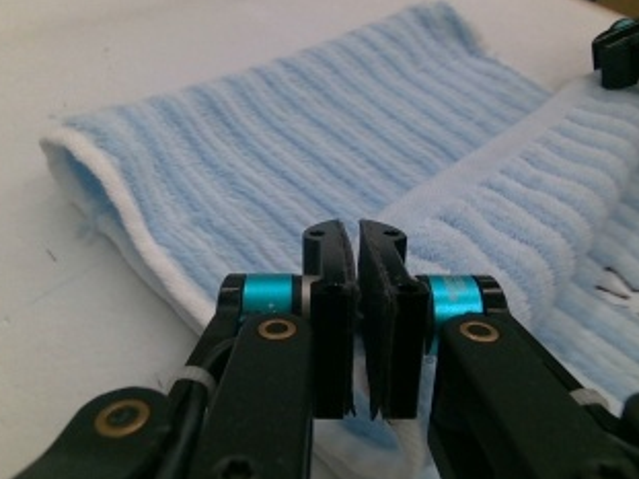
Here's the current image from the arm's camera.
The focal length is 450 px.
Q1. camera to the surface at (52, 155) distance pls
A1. 14.8 cm

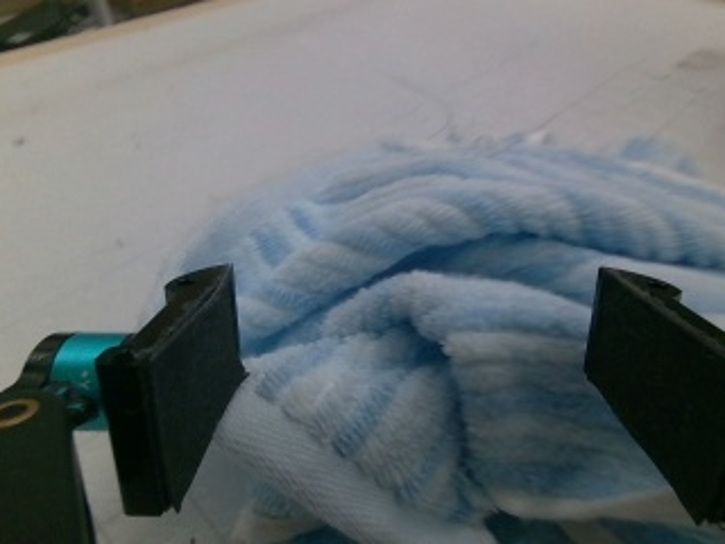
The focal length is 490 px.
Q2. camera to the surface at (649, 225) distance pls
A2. 12.3 cm

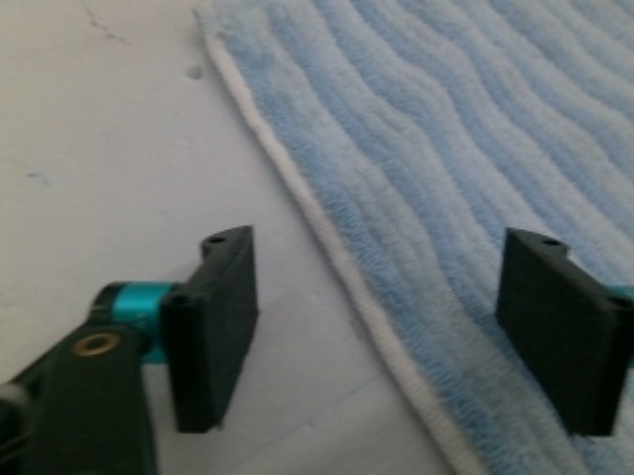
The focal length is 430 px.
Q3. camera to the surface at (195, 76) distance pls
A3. 14.9 cm

